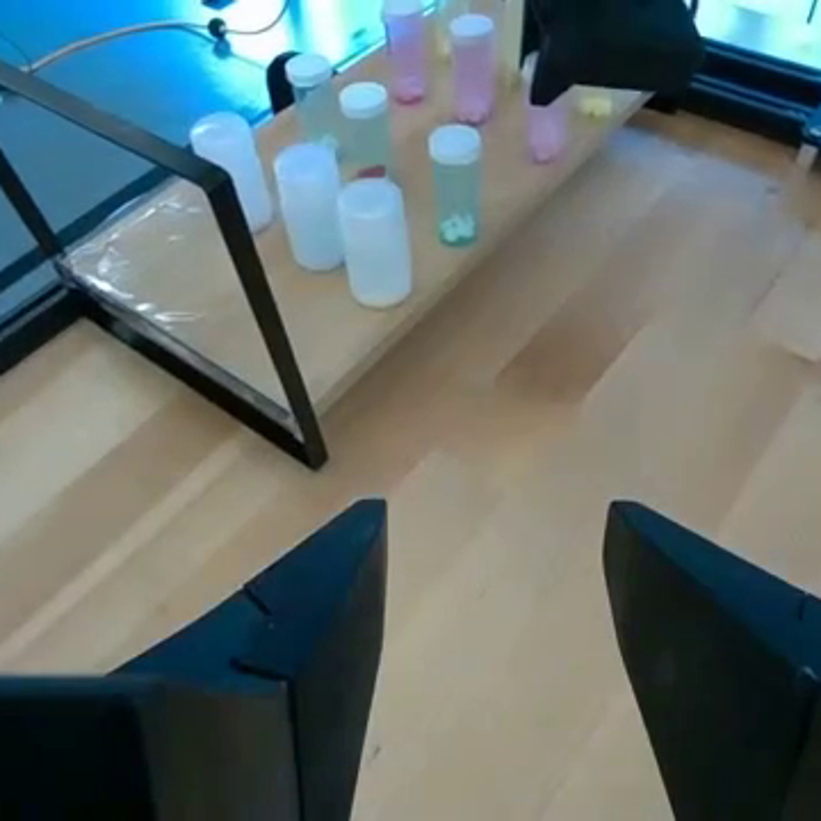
Question: Is the white cap at (454, 144) within 10 cm of the gripper's fingertips in a straight line? True or false?
Answer: False.

Question: From the white cap at (454, 144) to the pink bottle at (470, 46): what is the 3D move in camera-relative left/right, up/down and forward/back?
Answer: Right by 1.2 cm, up by 8.8 cm and forward by 7.4 cm.

